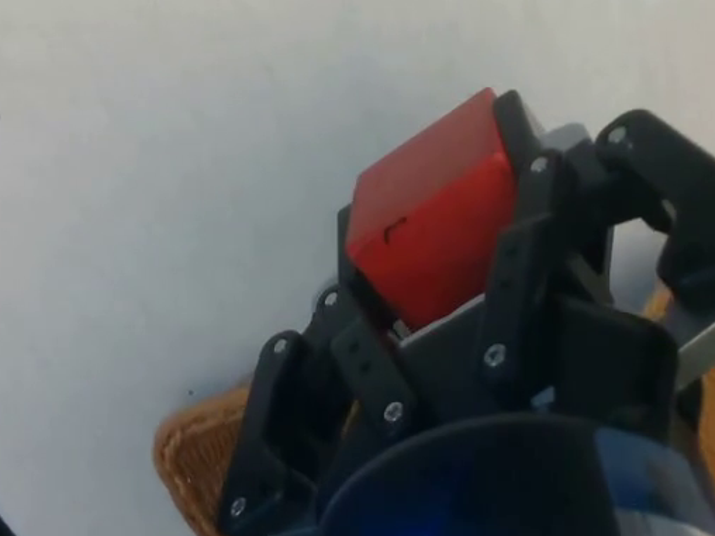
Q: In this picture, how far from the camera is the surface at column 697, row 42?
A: approximately 15 inches
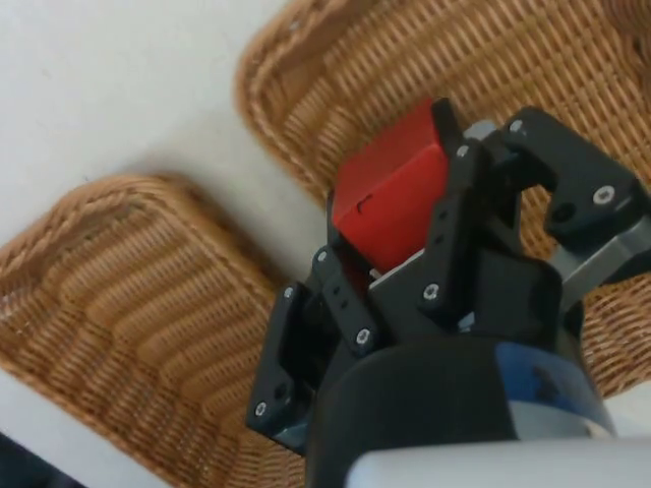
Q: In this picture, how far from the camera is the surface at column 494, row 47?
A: approximately 12 inches
